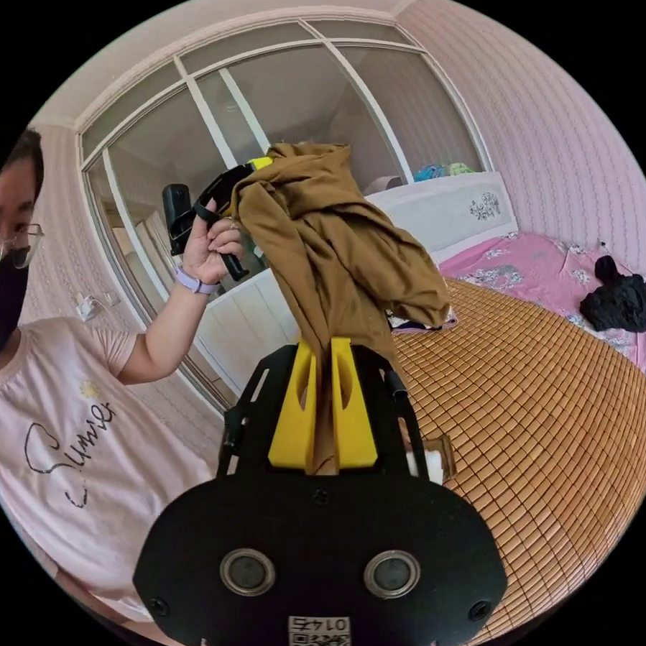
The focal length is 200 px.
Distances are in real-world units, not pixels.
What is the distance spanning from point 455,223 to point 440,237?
0.500 ft

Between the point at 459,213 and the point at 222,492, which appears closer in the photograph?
the point at 222,492

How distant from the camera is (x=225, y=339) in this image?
1.087 m

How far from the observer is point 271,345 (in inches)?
45.15

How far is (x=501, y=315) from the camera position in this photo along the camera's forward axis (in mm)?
519

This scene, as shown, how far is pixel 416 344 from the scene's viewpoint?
61.3 centimetres

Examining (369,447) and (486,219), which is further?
(486,219)

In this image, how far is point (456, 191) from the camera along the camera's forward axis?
2.904 feet

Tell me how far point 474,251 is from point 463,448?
43.03 inches

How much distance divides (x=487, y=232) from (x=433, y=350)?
1075 millimetres

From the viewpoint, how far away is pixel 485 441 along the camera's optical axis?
0.906 feet

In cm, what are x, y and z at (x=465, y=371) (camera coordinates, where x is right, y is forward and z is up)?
(37.7, 44.2, -12.1)

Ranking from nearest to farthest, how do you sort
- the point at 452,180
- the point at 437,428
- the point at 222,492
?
the point at 222,492 → the point at 437,428 → the point at 452,180

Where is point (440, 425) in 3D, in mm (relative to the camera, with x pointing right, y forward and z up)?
(260, 360, -221)

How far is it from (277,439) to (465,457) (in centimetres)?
42.3

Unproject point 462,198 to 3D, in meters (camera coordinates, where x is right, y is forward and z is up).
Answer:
(0.827, 0.904, 0.757)

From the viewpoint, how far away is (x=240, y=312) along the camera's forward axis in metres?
1.038

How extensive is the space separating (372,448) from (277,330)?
1092 millimetres

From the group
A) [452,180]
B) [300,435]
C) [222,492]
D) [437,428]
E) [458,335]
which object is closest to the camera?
[222,492]

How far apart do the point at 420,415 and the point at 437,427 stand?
2.10 inches

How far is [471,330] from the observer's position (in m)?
0.539

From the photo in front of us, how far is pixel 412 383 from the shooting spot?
49.6 centimetres

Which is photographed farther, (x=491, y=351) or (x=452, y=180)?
(x=452, y=180)
